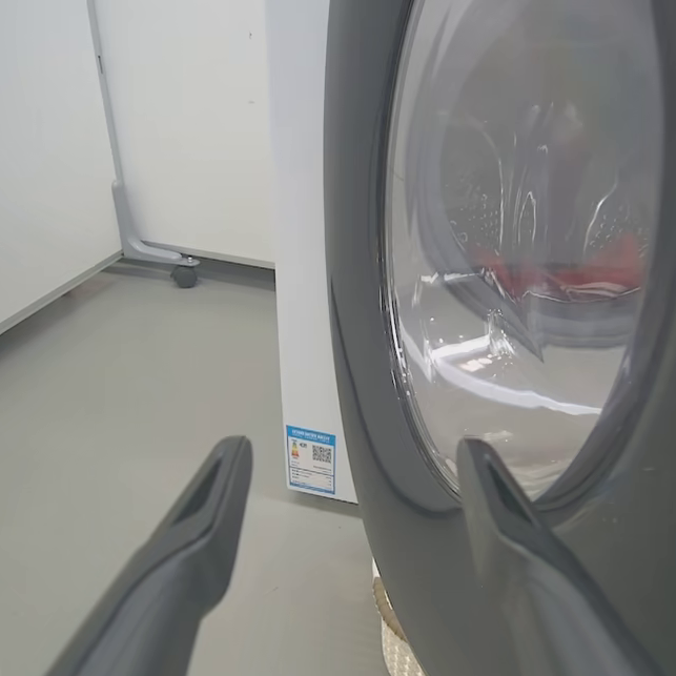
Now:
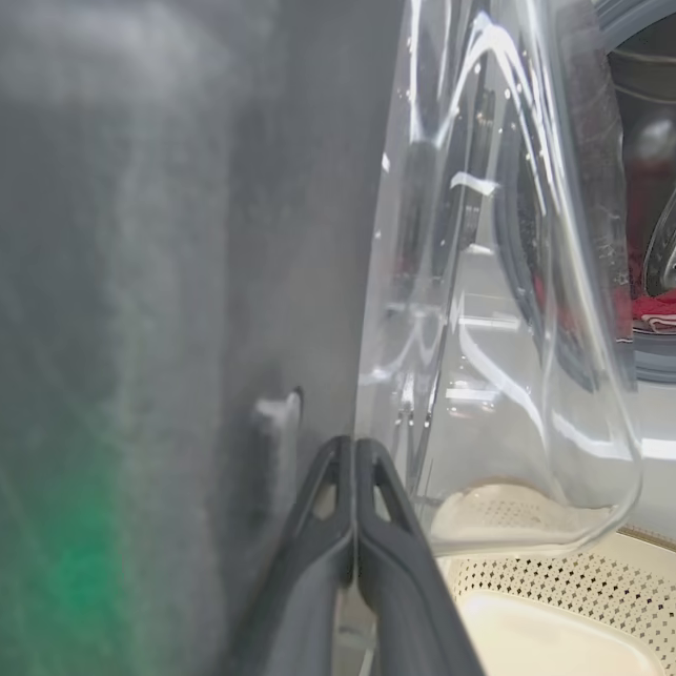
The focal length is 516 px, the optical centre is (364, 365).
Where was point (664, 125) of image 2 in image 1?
[571, 111]
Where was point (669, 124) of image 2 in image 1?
[574, 110]
